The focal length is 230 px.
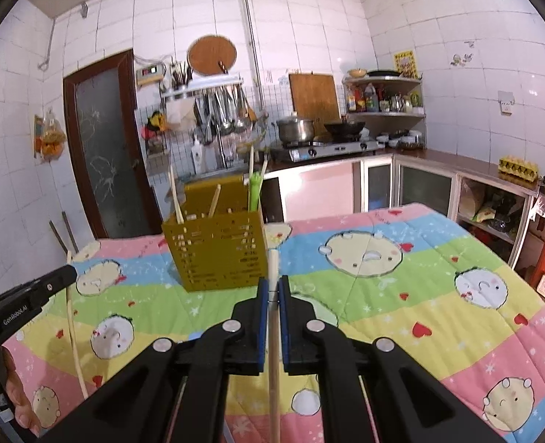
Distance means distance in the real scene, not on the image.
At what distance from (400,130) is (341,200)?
109.4 cm

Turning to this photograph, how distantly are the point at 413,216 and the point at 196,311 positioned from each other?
49.4 centimetres

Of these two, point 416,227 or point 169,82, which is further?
point 169,82

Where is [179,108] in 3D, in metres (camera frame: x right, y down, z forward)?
(-0.609, -0.745, 1.259)

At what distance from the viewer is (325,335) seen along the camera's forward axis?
7.0 cm

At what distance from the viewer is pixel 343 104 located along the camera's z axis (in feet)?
5.89

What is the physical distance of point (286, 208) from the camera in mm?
1351

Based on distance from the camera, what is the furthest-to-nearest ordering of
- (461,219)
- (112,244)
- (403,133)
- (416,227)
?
(403,133) > (461,219) > (112,244) > (416,227)

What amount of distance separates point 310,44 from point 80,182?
223.3cm

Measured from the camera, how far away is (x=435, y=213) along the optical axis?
1.431 feet

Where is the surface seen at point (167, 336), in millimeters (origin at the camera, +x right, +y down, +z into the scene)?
(-150, 164, 266)

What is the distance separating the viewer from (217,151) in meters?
1.55

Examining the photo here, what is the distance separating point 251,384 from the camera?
197 mm

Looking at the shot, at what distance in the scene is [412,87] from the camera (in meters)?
1.48

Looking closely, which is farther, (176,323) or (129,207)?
(129,207)

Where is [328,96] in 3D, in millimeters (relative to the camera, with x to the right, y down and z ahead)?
(491, -1088, 1707)

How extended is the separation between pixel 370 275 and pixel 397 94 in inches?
78.30

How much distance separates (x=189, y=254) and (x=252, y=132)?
1.44 metres

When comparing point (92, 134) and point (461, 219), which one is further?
point (92, 134)

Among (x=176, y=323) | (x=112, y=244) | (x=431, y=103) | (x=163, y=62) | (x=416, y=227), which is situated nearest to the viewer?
(x=176, y=323)

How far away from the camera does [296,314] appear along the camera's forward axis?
8.7 centimetres

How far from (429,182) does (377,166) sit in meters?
0.39

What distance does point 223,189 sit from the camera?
1.229 feet
